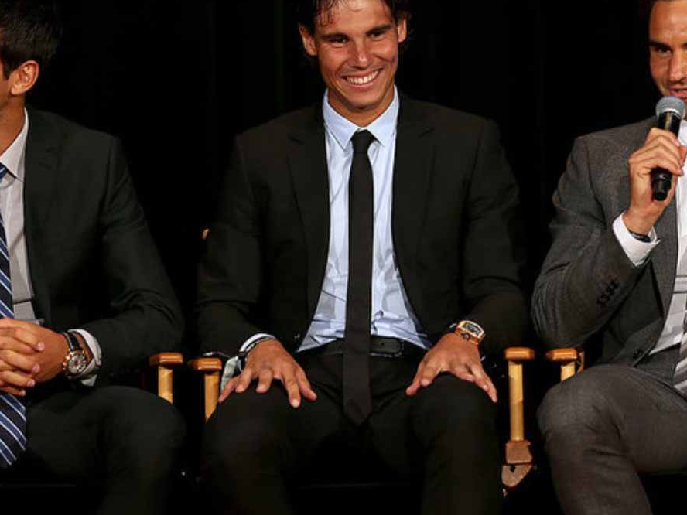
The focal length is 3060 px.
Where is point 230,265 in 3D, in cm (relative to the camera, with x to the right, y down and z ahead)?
(-27, 2, 731)

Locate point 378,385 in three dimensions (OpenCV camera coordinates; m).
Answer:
(0.08, 0.29, 6.98)

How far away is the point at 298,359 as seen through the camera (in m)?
7.23

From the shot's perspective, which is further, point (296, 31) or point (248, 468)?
point (296, 31)

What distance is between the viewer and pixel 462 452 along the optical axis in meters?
6.11

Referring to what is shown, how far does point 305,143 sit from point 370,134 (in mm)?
173

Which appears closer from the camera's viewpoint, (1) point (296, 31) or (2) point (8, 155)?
(2) point (8, 155)

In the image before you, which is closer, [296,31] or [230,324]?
[230,324]

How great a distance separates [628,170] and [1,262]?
1.44 metres

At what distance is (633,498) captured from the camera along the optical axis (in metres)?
6.06

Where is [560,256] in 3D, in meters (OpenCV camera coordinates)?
(0.50, 0.00, 7.01)

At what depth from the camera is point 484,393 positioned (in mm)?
6477

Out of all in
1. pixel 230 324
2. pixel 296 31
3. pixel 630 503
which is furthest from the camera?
pixel 296 31

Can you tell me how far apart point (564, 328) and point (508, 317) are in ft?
0.55

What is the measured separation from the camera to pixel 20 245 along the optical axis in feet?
23.3

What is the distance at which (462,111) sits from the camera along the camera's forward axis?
25.7 ft

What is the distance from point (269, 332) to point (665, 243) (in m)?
1.02

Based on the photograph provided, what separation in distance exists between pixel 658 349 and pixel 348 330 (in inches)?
28.3

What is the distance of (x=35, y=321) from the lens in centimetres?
709

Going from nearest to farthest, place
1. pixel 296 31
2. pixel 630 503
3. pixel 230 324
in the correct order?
pixel 630 503 → pixel 230 324 → pixel 296 31

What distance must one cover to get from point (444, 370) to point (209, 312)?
80 cm

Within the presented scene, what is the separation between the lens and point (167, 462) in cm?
639

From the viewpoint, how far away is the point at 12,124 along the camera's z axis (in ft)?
23.7
